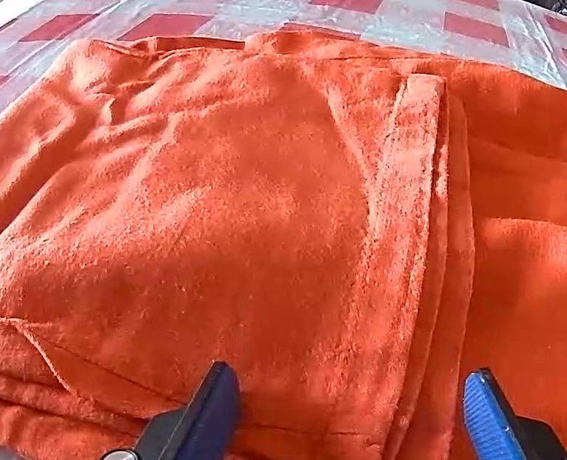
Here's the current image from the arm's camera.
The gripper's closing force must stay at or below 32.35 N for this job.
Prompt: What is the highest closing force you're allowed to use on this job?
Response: 32.35 N

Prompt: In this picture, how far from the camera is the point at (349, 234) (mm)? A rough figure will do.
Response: 144

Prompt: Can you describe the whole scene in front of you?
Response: A piece of orange fabric, folded in layers, fills most of the view. It lies on a surface with a red and white checked covering, which shows along the top. The two tips of your gripper reach in from the bottom edge.

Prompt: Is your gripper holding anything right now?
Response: No, the gripper's fingers are apart with nothing gripped between them.

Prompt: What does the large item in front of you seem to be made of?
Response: Soft, slightly fuzzy fabric

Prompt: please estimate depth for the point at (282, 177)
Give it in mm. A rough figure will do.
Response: 164

